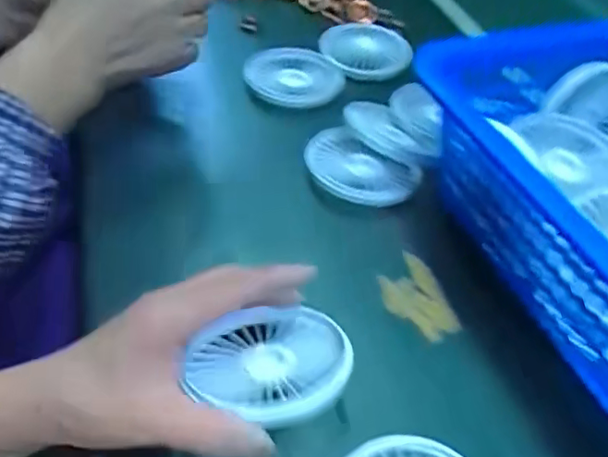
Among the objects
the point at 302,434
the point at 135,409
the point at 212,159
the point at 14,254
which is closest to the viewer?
the point at 135,409

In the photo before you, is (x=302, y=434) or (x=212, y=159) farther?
(x=212, y=159)

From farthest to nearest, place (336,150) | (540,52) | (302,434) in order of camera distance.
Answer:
(336,150) > (540,52) > (302,434)

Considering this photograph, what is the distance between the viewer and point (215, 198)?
0.561 m

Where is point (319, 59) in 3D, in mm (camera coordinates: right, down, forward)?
(16, -173, 582)

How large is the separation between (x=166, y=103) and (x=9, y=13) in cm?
17.7

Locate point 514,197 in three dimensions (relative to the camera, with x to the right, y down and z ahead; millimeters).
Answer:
(152, -22, 411)

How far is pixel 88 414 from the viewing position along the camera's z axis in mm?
257

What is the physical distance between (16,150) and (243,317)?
0.178 meters

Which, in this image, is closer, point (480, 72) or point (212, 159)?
point (480, 72)

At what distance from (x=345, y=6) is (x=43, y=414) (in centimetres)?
60.6

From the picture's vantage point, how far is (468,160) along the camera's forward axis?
1.383 feet

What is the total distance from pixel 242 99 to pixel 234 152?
0.192 ft

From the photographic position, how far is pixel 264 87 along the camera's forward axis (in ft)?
1.665

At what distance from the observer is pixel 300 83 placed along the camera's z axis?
1.810ft

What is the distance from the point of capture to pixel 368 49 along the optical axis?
0.600m

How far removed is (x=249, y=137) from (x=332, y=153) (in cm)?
9.4

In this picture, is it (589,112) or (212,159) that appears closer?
(589,112)

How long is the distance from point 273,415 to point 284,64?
40.0 centimetres

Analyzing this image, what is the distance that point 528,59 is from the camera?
0.422 metres

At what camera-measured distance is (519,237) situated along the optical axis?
405 millimetres

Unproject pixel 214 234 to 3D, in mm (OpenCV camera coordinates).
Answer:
(-92, 6, 586)

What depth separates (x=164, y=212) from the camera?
1.805 ft
